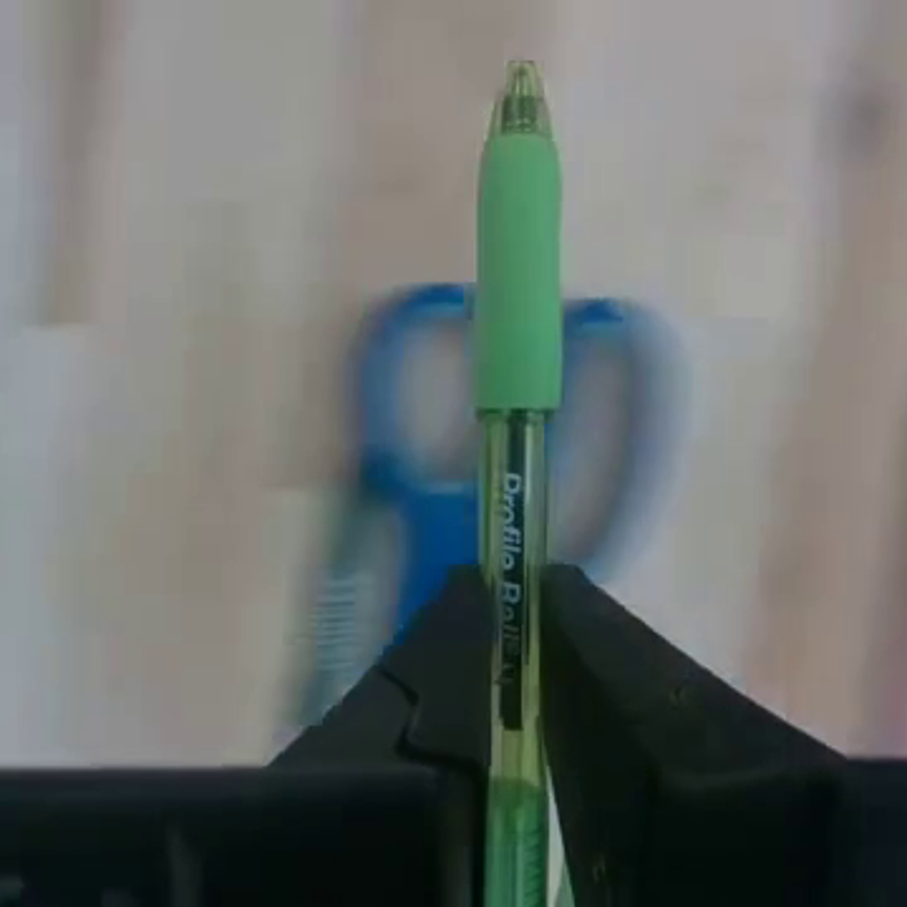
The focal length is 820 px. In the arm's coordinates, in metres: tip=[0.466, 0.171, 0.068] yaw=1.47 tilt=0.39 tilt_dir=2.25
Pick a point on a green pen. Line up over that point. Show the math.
Green pen: at (520, 306)
Going straight down, the gripper lands at: (375, 510)
Error right in the image ≈ -0.002 m
Error up in the image ≈ 0.038 m
Image right, in the arm's axes = (cos(yaw), sin(yaw)) = (cos(1.47), sin(1.47)) = (0.101, 0.995)
Image up, in the arm's axes = (-sin(yaw), cos(yaw)) = (-0.995, 0.101)
Move = error right × image right + error up × image up = -0.002 × (0.101, 0.995) + 0.038 × (-0.995, 0.101) = (-0.038, 0.002) m
Target = tip + move = (0.466, 0.171) + (-0.038, 0.002) = (0.428, 0.173) m
Length of the move = √((-0.038)² + 0.002²) = 0.038 m
Lined up to begin with (within 0.02 m)? 0.038 ≥ 0.02, so no
